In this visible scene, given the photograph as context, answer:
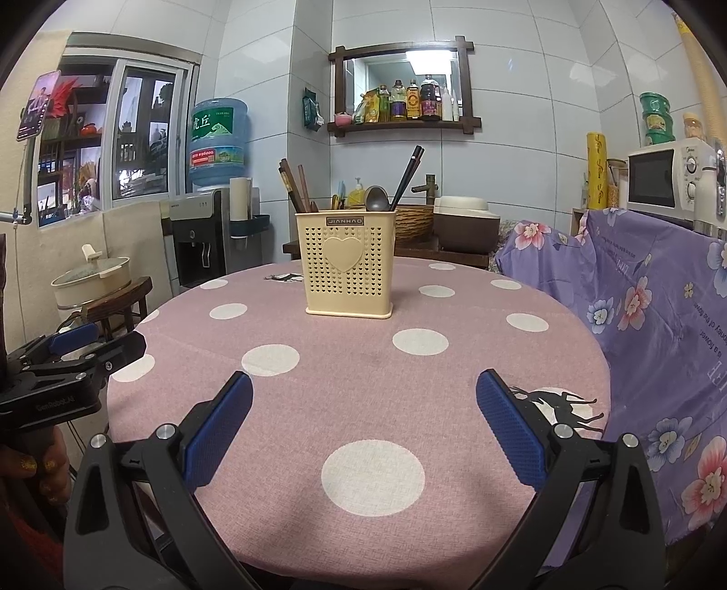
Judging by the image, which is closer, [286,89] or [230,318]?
[230,318]

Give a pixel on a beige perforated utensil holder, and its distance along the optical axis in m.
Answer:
[349,266], 0.392 m

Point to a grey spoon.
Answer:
(376, 198)

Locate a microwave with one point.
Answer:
(668, 182)

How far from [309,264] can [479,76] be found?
1357 millimetres

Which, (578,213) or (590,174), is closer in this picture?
(590,174)

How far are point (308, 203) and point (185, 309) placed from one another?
0.30m

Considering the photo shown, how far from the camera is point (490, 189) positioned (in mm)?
1184

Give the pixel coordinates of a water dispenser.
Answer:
(205,232)

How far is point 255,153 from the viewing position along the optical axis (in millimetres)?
1076

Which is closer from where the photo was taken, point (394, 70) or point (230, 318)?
point (230, 318)

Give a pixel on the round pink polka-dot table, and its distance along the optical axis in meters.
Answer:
(364, 372), 0.284 meters

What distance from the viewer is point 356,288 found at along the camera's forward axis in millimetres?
404

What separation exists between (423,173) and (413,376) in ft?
4.01

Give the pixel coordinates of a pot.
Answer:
(93, 277)

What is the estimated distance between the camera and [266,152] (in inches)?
41.79

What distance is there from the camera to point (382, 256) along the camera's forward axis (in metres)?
0.38

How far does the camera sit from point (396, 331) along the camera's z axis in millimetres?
374

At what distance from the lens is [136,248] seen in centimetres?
85.7

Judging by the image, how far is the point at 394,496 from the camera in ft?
0.47

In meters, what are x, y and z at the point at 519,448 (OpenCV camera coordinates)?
(0.048, 0.048, 0.067)

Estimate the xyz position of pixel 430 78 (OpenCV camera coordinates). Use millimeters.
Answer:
(317, -1023, 1016)

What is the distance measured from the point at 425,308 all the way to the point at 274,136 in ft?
3.38
